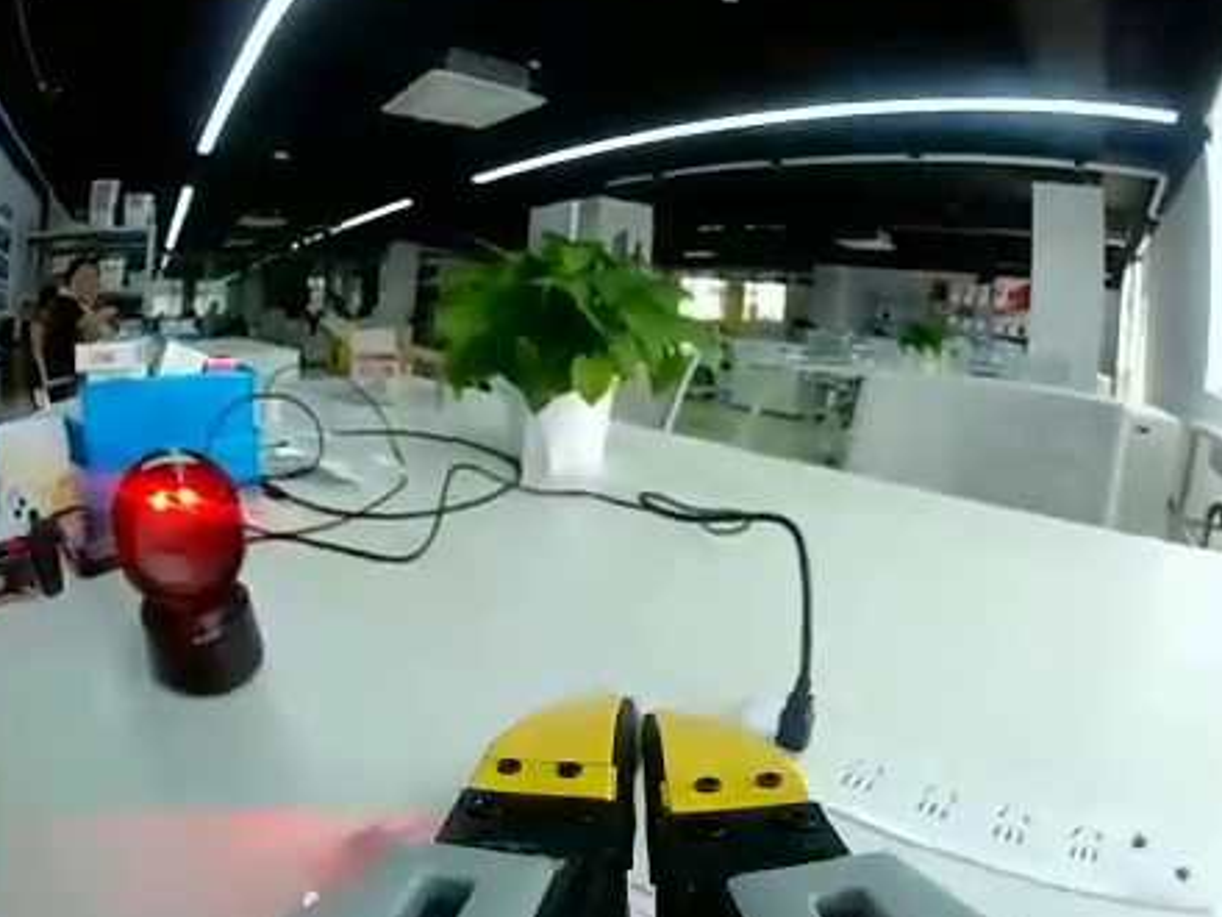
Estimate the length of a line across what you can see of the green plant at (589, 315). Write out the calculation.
Actual size ~ 30.0 cm
Endpoints: (437, 339), (681, 302)
Apparent size = sqrt((681 - 437)**2 + (339 - 302)**2) = 247 px
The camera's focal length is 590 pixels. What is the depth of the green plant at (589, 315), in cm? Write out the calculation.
Depth = focal length * actual size / apparent size = 590 * 30.0 / 247 = 71.7 cm
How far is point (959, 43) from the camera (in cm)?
245.5
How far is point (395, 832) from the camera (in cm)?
18.6
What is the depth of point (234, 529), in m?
0.267
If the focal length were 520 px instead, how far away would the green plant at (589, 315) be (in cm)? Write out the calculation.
Depth = focal length * actual size / apparent size = 520 * 30.0 / 247 = 63.2 cm
